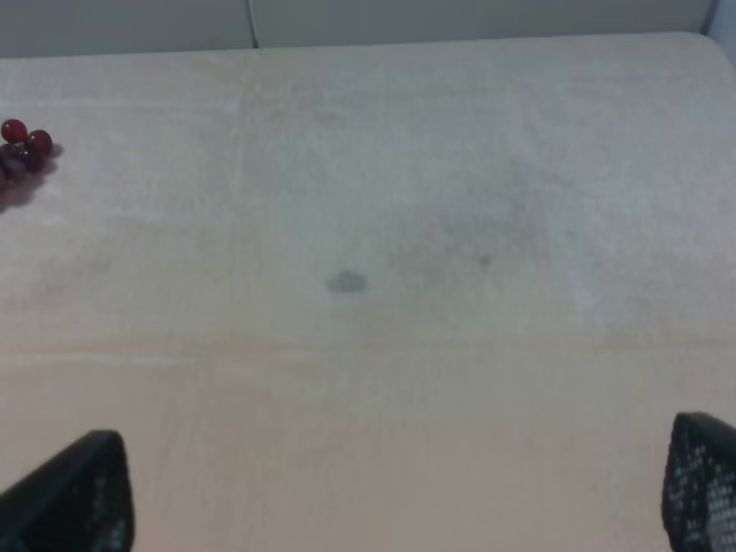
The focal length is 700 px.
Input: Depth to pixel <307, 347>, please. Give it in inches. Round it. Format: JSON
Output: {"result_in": 17}
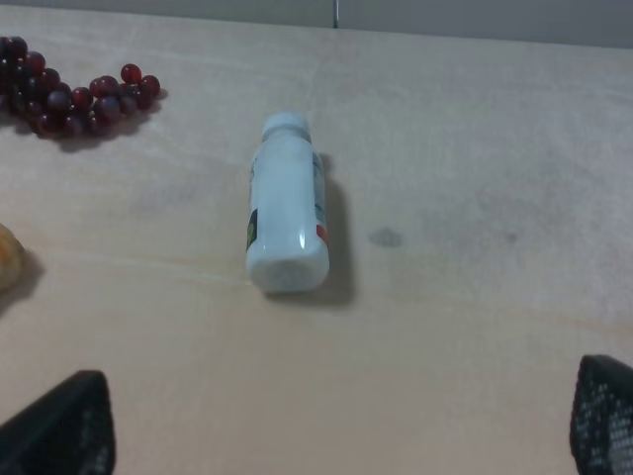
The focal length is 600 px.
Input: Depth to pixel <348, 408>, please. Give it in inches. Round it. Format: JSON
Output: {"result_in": 15}
